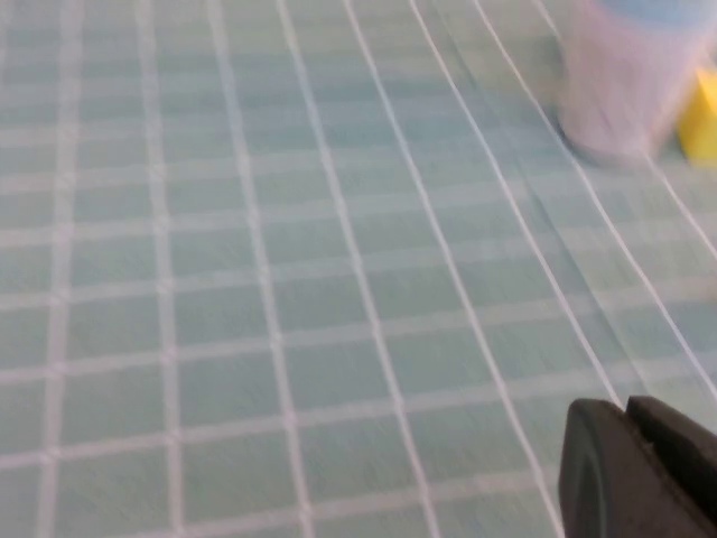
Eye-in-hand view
the spot at pixel 368,104 observed depth = 43 centimetres
the spot at pixel 322,96 distance from viewpoint = 43 centimetres
depth of the spot at pixel 673,359 = 32 centimetres
depth of the spot at pixel 109,401 = 29 centimetres
the spot at pixel 322,96 → the spot at pixel 673,359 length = 25 centimetres
